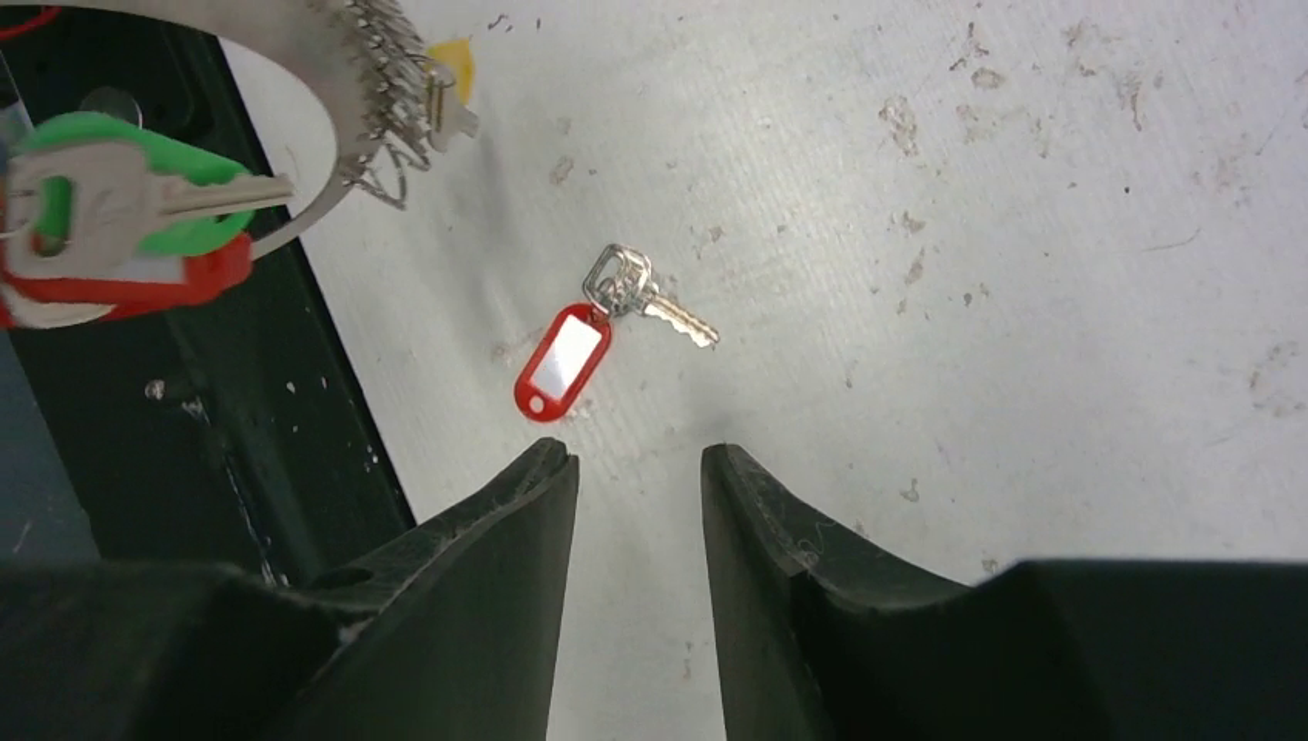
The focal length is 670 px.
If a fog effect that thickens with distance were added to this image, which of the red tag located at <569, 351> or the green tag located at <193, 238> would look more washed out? The red tag
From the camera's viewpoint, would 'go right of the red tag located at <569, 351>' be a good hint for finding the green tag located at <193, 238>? No
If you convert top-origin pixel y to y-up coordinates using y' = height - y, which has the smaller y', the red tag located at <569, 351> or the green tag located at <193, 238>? The red tag
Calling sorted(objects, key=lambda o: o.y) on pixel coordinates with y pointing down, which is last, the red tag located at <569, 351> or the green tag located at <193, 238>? The red tag
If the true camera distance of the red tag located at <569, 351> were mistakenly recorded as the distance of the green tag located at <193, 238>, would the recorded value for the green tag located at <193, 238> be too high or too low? Too high
